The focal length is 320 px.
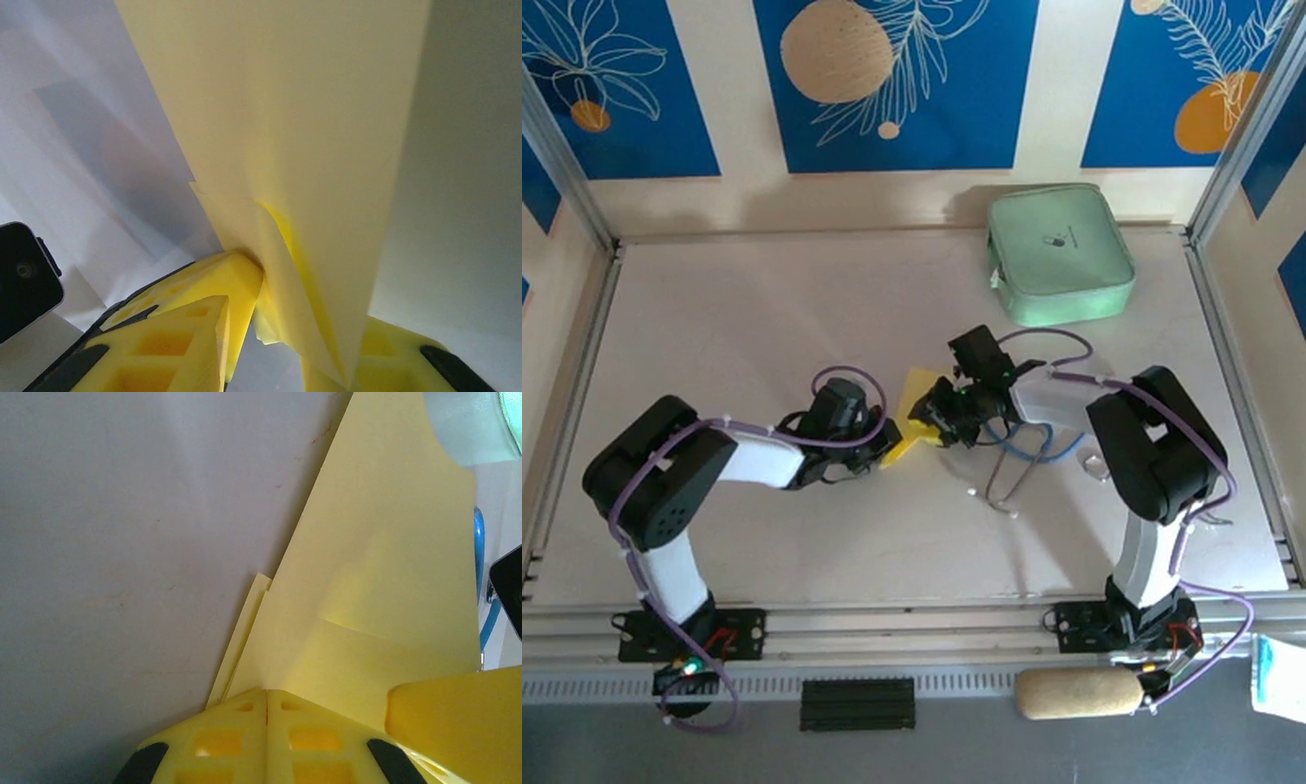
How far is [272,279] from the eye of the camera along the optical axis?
0.367 ft

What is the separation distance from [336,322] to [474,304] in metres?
0.033

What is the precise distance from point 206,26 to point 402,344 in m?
0.087

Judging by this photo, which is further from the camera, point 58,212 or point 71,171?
point 58,212

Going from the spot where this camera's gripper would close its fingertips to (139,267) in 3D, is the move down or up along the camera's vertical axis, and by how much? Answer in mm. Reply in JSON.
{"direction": "down", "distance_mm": 25}

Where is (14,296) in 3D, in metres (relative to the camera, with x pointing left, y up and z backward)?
(0.101, -0.041, -0.130)

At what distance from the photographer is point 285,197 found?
0.091m

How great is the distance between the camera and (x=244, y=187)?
0.102 m

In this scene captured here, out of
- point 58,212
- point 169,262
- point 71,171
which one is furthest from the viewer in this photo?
point 58,212

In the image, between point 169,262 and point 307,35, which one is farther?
point 169,262

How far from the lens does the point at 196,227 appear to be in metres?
0.150

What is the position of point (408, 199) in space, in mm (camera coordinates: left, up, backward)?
(-33, -1, -71)

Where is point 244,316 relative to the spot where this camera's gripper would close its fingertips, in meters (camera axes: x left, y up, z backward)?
(0.006, -0.007, -0.014)

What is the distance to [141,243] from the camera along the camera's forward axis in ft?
0.728

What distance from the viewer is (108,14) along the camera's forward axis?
0.105 meters

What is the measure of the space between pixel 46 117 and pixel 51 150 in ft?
0.139

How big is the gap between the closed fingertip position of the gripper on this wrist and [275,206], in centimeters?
3.1

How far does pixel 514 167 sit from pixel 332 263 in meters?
0.049

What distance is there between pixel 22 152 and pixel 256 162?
338 millimetres

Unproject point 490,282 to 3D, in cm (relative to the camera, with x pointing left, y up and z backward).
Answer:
(-5.0, -1.9, -6.9)

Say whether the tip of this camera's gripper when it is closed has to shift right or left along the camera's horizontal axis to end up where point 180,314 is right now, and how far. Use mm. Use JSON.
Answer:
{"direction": "left", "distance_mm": 20}

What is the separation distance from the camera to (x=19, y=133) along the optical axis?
28.5cm

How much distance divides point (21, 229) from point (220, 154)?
0.109 meters

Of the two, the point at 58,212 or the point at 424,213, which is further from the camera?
the point at 58,212

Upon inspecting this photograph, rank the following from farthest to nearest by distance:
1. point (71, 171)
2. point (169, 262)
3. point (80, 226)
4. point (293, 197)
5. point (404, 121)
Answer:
point (80, 226), point (71, 171), point (169, 262), point (293, 197), point (404, 121)

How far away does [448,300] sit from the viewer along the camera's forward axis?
79mm

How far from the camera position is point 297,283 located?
0.293 feet
